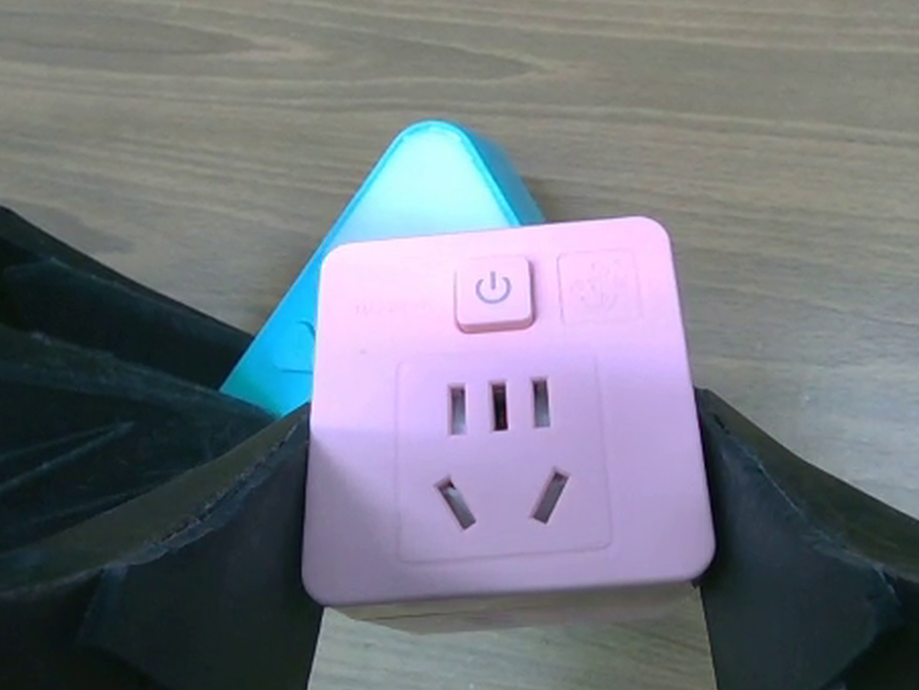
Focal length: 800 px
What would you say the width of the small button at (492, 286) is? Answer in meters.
Around 0.012 m across.

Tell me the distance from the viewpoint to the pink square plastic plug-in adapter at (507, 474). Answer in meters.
It's roughly 0.117 m from the lens.

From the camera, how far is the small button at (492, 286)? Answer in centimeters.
Maybe 12.6 cm.

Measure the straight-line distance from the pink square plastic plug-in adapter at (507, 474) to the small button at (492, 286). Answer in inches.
Looks like 1.2 in.

